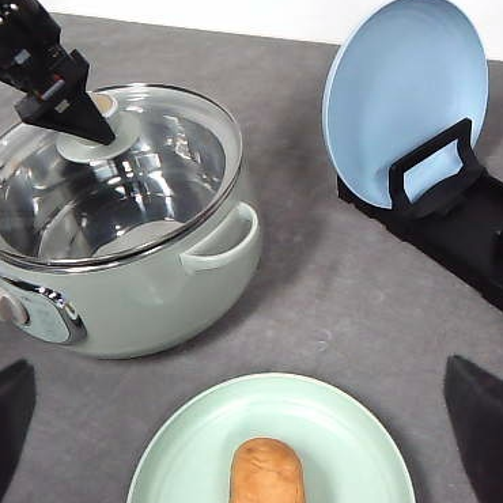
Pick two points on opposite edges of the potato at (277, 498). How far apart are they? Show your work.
Real size ~ 4.9 cm
Edges: (230, 498), (305, 498)
Apparent size = 305 - 230 = 75 px
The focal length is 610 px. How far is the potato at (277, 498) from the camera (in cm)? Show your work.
Distance from the camera = focal length * real size / apparent size = 610 * 4.9 / 75 = 39.9 cm
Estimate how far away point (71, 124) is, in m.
0.48
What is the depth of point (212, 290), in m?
0.51
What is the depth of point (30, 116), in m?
0.47
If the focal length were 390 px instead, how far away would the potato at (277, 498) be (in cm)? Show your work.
Distance from the camera = focal length * real size / apparent size = 390 * 4.9 / 75 = 25.5 cm
